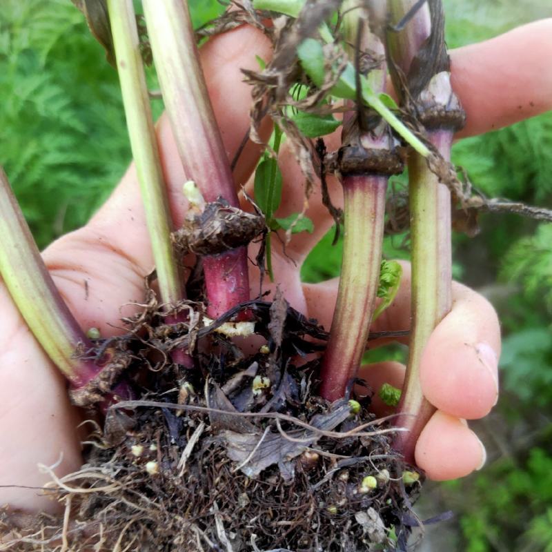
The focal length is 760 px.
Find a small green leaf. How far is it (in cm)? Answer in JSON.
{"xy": [268, 186], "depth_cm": 20.2}
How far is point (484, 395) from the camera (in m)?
0.190
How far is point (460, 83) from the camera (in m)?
0.213
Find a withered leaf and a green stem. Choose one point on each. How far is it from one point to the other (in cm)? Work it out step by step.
Withered leaf: pixel (278, 444), depth ≈ 18.5 cm
Green stem: pixel (424, 285), depth ≈ 19.9 cm
Offset in the image plane ≈ 5.4 cm
Depth offset = 19.9 − 18.5 = 1.4 cm
Total distance = √(offset in the image plane² + depth offset²) = √(5.4² + 1.4²) = 5.6 cm
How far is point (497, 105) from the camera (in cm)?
21.6
